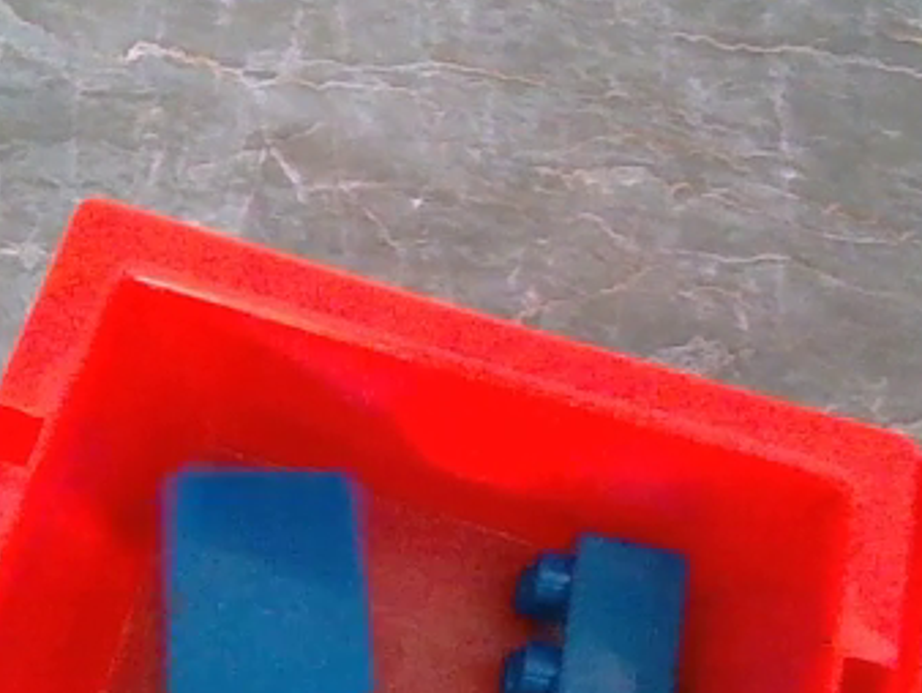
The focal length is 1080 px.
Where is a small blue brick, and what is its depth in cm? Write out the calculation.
Pixel: (265, 552)
Edges: (168, 616), (367, 611)
Apparent span = √((367 − 168)² + (616 − 611)²) = 199 px
Actual span ≈ 3.2 cm
Distance = focal length × actual span / apparent span = 1080 × 3.2 / 199 = 17.4 cm
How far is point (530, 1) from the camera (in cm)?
25.8
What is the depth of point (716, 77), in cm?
25.5
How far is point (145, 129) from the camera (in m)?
0.240
